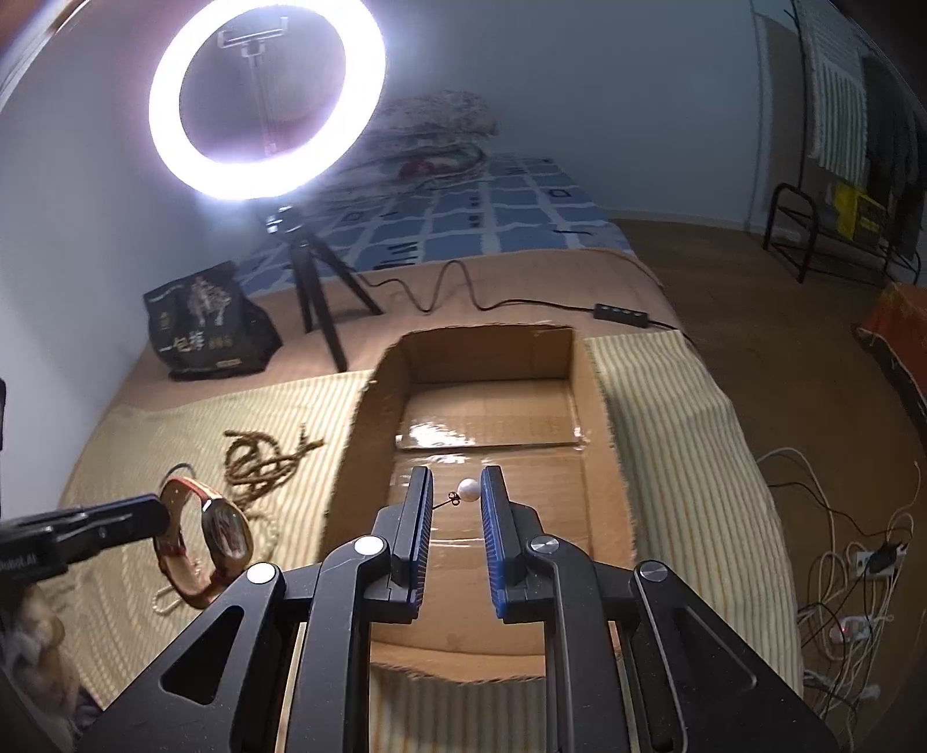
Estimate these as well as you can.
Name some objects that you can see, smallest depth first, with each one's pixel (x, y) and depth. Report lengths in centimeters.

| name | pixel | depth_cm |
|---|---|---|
| cardboard box | [526, 400] | 31.6 |
| brown rope | [245, 465] | 32.1 |
| black tripod | [306, 249] | 35.7 |
| black power strip | [640, 319] | 38.1 |
| black plastic bag | [202, 324] | 41.8 |
| folded blanket | [441, 139] | 88.5 |

